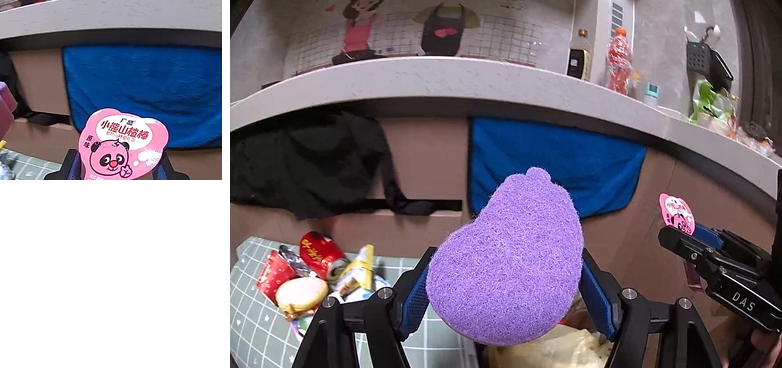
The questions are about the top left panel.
depth at pixel (x=192, y=81): 29 cm.
depth at the pink snack wrapper located at (x=117, y=159): 11 cm.
depth at pixel (x=106, y=139): 11 cm.
depth at pixel (x=136, y=144): 11 cm.
depth at pixel (x=193, y=175): 36 cm.
